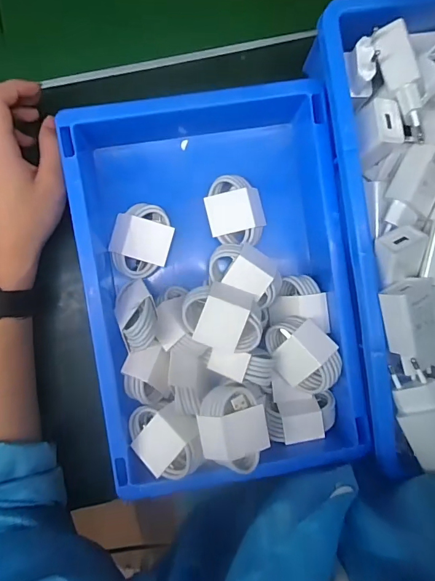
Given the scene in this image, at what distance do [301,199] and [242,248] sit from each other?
81 mm

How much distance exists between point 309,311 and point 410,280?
0.275 ft

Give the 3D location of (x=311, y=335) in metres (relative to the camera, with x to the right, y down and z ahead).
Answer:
(0.077, 0.036, 0.330)

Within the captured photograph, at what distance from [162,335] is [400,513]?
0.21 metres

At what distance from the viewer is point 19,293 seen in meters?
0.34

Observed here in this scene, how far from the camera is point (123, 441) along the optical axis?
32.4 centimetres

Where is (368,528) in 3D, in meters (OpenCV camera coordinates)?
(0.091, 0.142, 0.241)

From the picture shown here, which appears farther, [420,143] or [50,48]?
[50,48]

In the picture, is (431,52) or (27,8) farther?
(27,8)

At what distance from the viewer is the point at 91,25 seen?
45.5 cm

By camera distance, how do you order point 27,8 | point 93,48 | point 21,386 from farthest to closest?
1. point 93,48
2. point 27,8
3. point 21,386

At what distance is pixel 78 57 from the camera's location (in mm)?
462

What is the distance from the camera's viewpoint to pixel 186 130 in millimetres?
363

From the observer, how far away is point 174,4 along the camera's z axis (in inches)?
18.83

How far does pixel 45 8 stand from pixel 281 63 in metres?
0.26

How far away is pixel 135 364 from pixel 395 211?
239 mm

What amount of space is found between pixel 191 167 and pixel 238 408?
218 millimetres

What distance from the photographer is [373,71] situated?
0.29m

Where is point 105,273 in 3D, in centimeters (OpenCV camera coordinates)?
(-9.9, -1.5, 36.0)

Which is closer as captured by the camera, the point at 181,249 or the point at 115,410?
the point at 115,410

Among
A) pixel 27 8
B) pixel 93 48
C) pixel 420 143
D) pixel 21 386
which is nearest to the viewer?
pixel 420 143

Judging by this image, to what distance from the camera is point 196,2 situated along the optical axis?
482 millimetres

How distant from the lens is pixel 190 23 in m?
0.49
